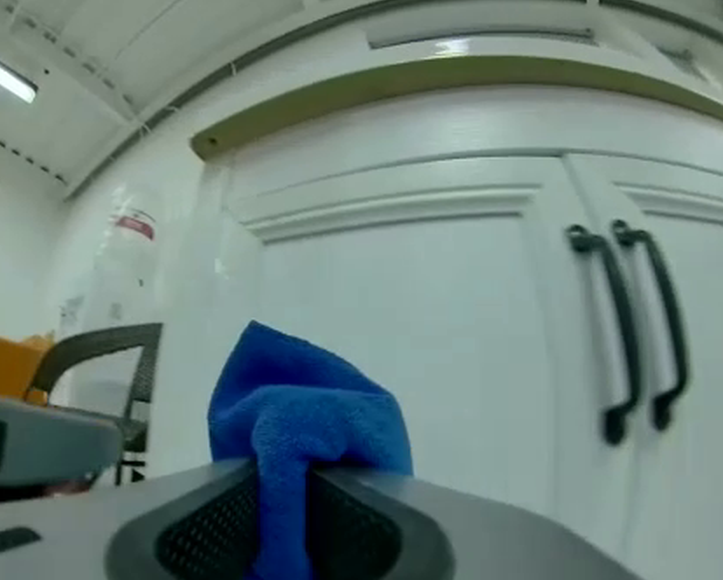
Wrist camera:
**For this image, determine the depth of the point at column 194, row 369.
[A] 17cm
[B] 28cm**
[A]

**For this image, determine the depth of the blue cloth at column 311, row 413.
[A] 4cm
[B] 9cm
[C] 6cm**
[B]

**For this image, determine the depth of the white cabinet door at column 460, row 325.
[A] 36cm
[B] 16cm
[C] 54cm
[D] 24cm**
[B]

**For this image, determine the depth of the point at column 206, row 161.
[A] 76cm
[B] 16cm
[C] 27cm
[D] 46cm**
[C]

**For this image, determine the depth of the point at column 353, row 327.
[A] 8cm
[B] 17cm
[C] 33cm**
[B]

**For this image, determine the depth of the point at column 475, row 219.
[A] 31cm
[B] 18cm**
[B]

**Find the depth of the point at column 103, row 255.
[A] 32cm
[B] 48cm
[C] 73cm**
[C]

